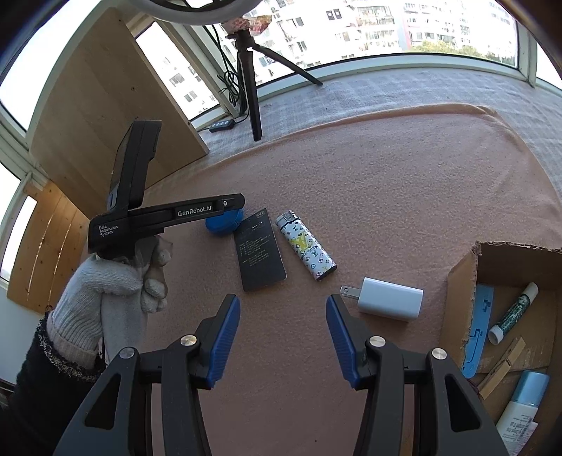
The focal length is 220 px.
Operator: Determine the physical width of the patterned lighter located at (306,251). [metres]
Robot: 0.023 m
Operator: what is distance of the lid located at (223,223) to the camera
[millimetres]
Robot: 254 mm
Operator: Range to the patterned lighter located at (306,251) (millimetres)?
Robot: 202 mm
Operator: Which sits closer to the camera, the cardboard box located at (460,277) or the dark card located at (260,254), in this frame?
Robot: the cardboard box
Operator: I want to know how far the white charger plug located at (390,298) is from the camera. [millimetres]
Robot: 134 mm
